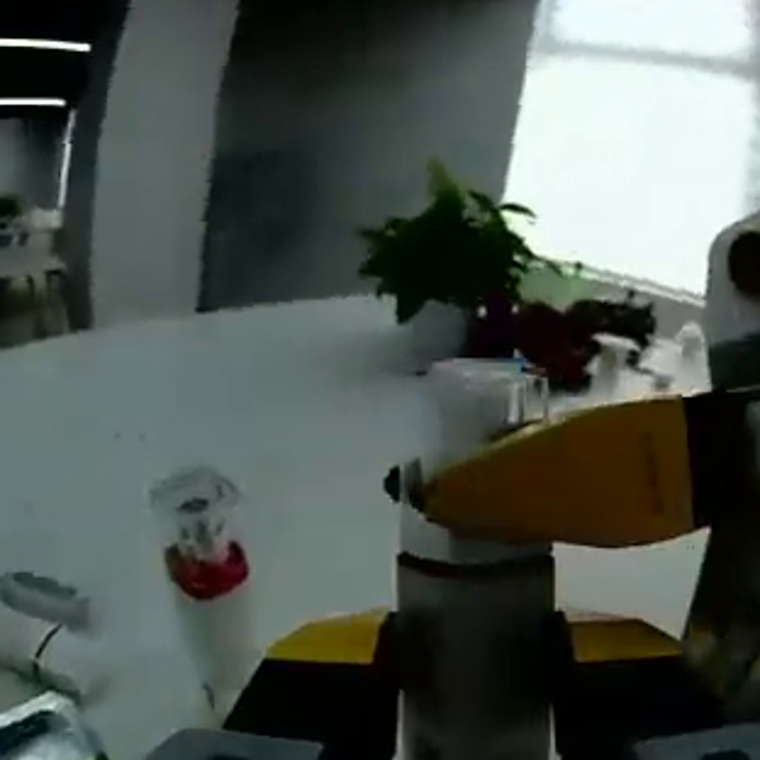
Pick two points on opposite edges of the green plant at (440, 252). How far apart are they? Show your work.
True size ≈ 30.1 cm
Edge pixels: (386, 223), (516, 294)
Size in pixels = √((516 − 386)² + (294 − 223)²) = 148 px
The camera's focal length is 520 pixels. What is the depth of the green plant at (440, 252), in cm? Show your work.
Distance = focal length × true size ÷ size in pixels = 520 × 30.1 ÷ 148 = 105.8 cm
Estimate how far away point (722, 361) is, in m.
0.18
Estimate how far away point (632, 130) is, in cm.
204.0
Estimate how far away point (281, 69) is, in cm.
273.6
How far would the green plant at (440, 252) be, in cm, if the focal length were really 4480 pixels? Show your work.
Distance = focal length × true size ÷ size in pixels = 4480 × 30.1 ÷ 148 = 911.1 cm
